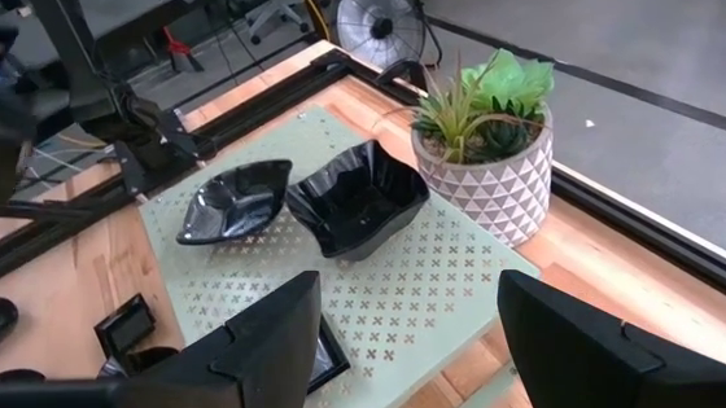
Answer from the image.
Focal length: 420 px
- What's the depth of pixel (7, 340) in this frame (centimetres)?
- approximately 54.6 cm
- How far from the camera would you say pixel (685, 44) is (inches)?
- approximately 75.2 in
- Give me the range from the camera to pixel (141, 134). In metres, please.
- approximately 0.645 m
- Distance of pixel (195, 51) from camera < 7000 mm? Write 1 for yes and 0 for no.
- 1
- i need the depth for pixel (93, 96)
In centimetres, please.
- approximately 55.9 cm
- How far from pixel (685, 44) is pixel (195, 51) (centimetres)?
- approximately 324.2 cm
